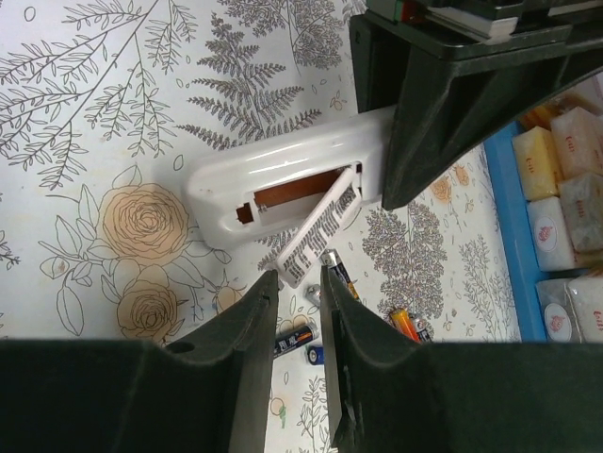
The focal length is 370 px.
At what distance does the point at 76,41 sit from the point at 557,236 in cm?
39.6

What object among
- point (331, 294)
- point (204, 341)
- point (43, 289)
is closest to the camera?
point (204, 341)

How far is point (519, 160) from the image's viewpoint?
1.224ft

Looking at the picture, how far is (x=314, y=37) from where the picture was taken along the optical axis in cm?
26.7

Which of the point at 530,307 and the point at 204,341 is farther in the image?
the point at 530,307

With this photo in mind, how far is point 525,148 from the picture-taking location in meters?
0.368

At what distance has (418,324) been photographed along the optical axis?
262mm

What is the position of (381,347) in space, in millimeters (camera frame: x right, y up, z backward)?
(16, -23, -74)

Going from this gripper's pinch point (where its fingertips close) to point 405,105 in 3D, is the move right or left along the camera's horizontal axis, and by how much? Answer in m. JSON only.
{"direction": "right", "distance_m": 0.042}

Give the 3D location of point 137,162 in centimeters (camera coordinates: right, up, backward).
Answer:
(-7.9, 3.3, -17.8)

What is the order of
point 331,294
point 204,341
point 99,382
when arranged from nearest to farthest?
point 99,382 → point 204,341 → point 331,294

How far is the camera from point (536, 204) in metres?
0.359

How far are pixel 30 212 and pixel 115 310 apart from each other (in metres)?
0.052

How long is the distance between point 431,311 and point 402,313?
0.141 ft

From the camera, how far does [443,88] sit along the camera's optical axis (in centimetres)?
12.3

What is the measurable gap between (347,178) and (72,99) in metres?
0.130

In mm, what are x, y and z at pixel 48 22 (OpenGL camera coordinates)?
(-117, 96, -169)

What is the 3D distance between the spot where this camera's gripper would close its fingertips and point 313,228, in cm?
2.2

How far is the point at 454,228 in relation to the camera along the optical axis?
312 mm

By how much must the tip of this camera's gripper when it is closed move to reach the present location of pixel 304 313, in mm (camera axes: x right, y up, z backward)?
(3, -28, -62)

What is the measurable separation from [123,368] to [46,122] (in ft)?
0.554

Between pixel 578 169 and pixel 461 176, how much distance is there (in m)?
0.122

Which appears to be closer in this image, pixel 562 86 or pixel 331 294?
pixel 331 294

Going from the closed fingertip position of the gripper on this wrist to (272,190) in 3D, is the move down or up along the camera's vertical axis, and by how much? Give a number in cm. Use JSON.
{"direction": "up", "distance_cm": 3.7}

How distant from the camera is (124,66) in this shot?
18.4 centimetres

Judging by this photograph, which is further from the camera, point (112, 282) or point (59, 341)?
point (112, 282)

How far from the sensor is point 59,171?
0.520ft
